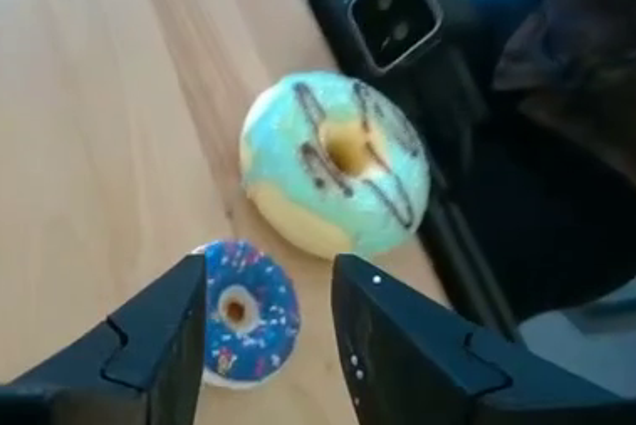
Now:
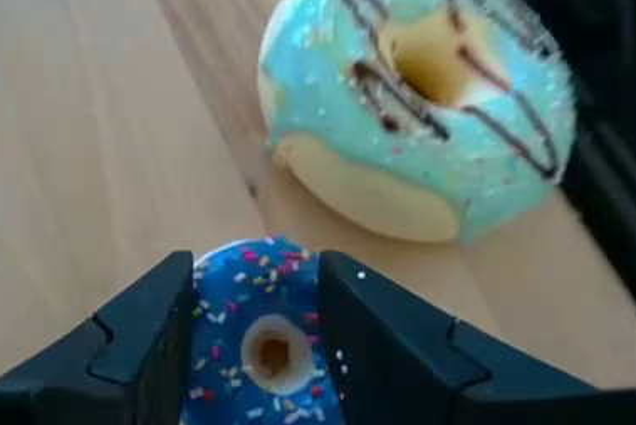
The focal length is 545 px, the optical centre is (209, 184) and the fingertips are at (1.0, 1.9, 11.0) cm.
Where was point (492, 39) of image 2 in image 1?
[385, 140]
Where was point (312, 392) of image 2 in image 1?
[258, 332]
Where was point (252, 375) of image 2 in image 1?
[225, 318]
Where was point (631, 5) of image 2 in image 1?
[470, 133]
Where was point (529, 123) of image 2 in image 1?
[400, 194]
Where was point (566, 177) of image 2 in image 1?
[418, 230]
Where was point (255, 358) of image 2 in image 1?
[225, 310]
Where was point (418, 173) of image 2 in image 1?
[332, 215]
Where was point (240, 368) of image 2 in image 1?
[218, 313]
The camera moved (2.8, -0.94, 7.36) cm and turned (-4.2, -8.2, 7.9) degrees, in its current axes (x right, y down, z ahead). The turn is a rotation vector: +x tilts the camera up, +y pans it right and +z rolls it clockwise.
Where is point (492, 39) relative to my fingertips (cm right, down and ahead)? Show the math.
In image 1: (385, 140)
Lens distortion: small
With the camera's turn undone = (385, 140) rotated by (4.2, 8.2, -7.9) degrees = (467, 65)
Shift in y = 65 - 39 = 26 px
Pixels from centre = 65 - 184 = -119 px
Depth = (focal length * move down - pixels from centre * move ahead) / shift = (545 * (-0.94) - (-119) * 7.36) / 26 = (-512.3 - (-875.84)) / 26 = 363.54 / 26 = 14.0 cm
Right of the camera = (x - centre x) * depth / focal length = (492 - 209) * 14.0 / 545 = 7.3 cm
Down from the camera = (y - centre y) * depth / focal length = (39 - 184) * 14.0 / 545 = -3.7 cm
From the fingertips = (right, down, depth) - fingertips = (7.3, -3.7, 14.0) - (1.0, 1.9, 11.0) = (6.3, -5.6, 3.0) cm
If I closed now, would that point be between the fingertips? no
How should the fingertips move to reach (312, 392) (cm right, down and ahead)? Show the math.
In image 1: (258, 332)
Lens distortion: small
With the camera's turn undone = (258, 332) rotated by (4.2, 8.2, -7.9) degrees = (354, 280)
Shift in y = 280 - 392 = -112 px
Pixels from centre = 280 - 184 = 96 px
Depth = (focal length * move down - pixels from centre * move ahead) / shift = (545 * (-0.94) - 96 * 7.36) / (-112) = (-512.3 - 706.56) / (-112) = -1218.86 / (-112) = 10.9 cm
Right of the camera = (x - centre x) * depth / focal length = (312 - 209) * 10.9 / 545 = 2.1 cm
Down from the camera = (y - centre y) * depth / focal length = (392 - 184) * 10.9 / 545 = 4.2 cm
From the fingertips = (right, down, depth) - fingertips = (2.1, 4.2, 10.9) - (1.0, 1.9, 11.0) = (1.1, 2.3, -0.1) cm
If I closed now, would that point be between the fingertips? no
